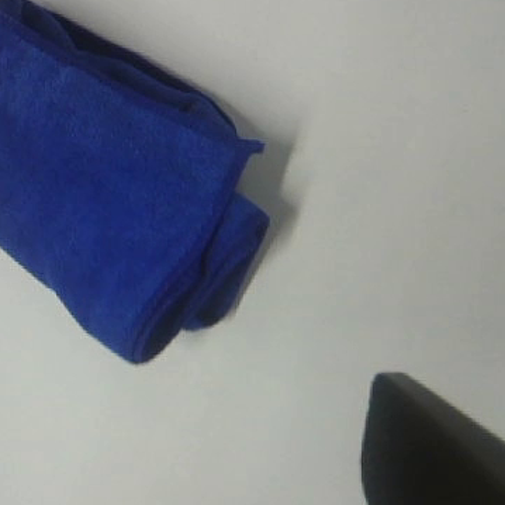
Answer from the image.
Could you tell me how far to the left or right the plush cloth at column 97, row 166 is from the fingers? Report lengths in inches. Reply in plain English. Just about 0.8 inches to the left.
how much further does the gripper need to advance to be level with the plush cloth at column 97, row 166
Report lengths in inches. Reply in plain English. 6.3 inches forward.
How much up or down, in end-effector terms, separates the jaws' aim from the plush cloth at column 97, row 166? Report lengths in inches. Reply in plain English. 0.2 inches up in the tool frame.
